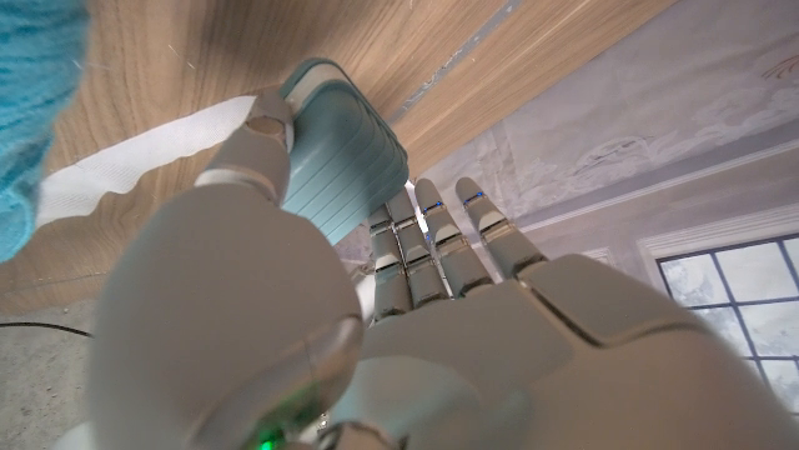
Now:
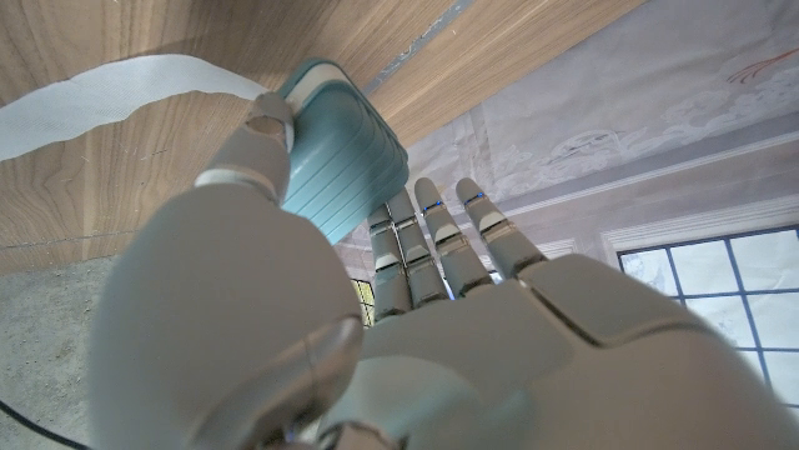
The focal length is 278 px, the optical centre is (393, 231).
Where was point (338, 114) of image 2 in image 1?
moved
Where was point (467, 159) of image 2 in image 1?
[491, 174]
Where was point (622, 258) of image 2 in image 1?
[662, 265]
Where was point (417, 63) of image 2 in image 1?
[439, 89]
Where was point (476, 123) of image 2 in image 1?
[498, 138]
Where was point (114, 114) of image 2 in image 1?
[181, 157]
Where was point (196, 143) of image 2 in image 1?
hidden
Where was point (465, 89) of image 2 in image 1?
[485, 108]
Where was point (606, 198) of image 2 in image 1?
[639, 204]
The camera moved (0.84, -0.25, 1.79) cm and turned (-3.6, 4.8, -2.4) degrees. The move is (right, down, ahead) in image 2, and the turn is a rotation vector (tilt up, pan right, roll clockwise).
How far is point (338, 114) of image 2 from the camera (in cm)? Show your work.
In image 1: it moved, so can't triangulate
Estimated depth ~ 10.9 cm
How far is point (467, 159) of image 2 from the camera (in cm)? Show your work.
In image 1: (491, 174)
Lens distortion: small
With the camera's turn undone = (491, 174) rotated by (3.6, -4.8, 2.4) degrees = (469, 161)
Disparity in x = 469 - 467 = 2 px, too small to triangulate
Estimated depth ~ 56.4 cm
